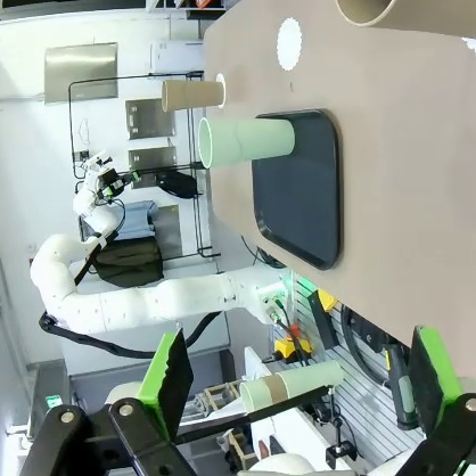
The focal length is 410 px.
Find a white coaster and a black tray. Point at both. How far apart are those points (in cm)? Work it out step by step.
White coaster: at (290, 31), depth: about 69.1 cm
Black tray: at (297, 213), depth: about 76.6 cm
Offset in the image plane: about 33.0 cm
Depth offset = 76.6 - 69.1 = 7.5 cm
Straight-line distance = sqrt(offset in the image plane^2 + depth offset^2) = sqrt(33.0^2 + 7.5^2) = 33.8 cm
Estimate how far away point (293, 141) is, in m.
0.73
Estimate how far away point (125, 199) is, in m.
4.25
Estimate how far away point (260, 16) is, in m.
0.80
